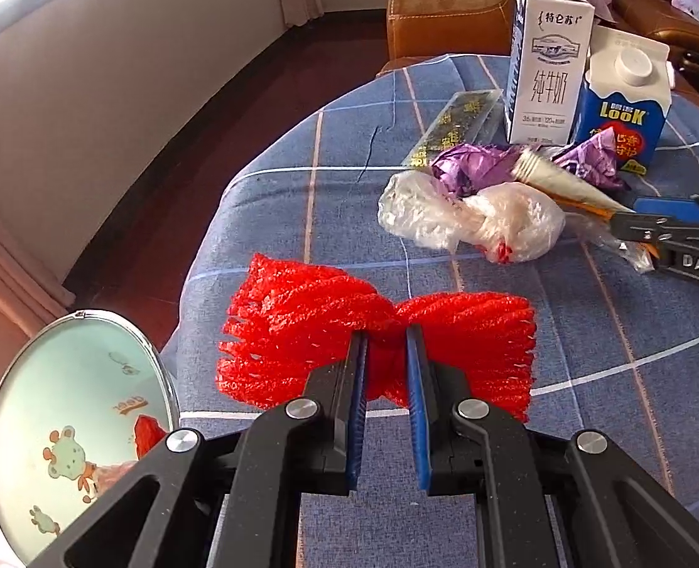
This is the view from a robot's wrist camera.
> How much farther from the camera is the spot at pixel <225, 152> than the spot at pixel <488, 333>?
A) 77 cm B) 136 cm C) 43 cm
B
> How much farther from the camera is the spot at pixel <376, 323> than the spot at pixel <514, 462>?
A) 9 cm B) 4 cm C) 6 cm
C
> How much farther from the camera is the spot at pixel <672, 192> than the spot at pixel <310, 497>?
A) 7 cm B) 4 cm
A
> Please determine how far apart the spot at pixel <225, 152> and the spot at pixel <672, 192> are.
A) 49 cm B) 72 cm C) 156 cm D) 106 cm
C
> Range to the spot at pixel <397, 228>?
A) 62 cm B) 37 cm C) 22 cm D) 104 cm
C
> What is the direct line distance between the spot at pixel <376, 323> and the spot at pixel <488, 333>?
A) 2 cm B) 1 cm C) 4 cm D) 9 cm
C
